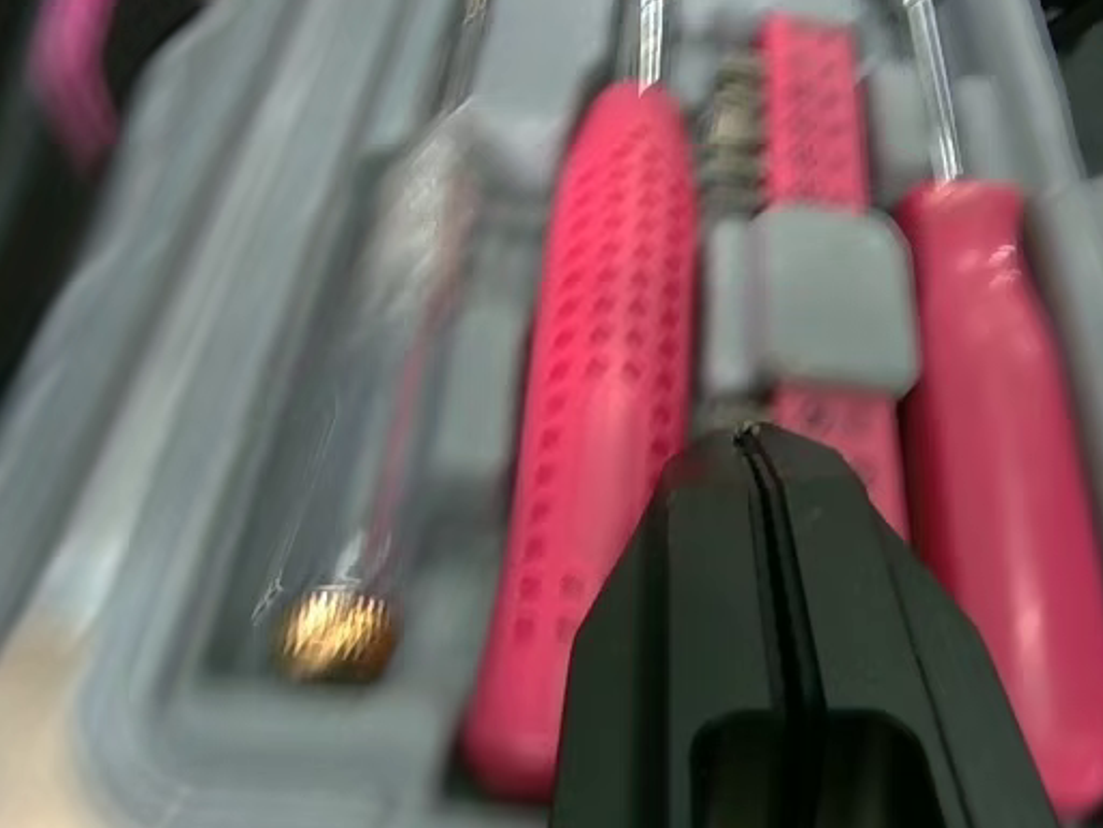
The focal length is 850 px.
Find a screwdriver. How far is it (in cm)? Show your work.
Position in the image: (605, 418)
Edge pixels: (533, 340), (688, 367)
Span in pixels = √((688 - 533)² + (367 - 340)²) = 157 px
Actual span ≈ 1.9 cm
Distance = focal length · actual span / span in pixels = 850 · 1.9 / 157 = 10.3 cm
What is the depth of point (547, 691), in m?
0.08
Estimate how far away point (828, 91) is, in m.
0.14
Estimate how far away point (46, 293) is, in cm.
9.8
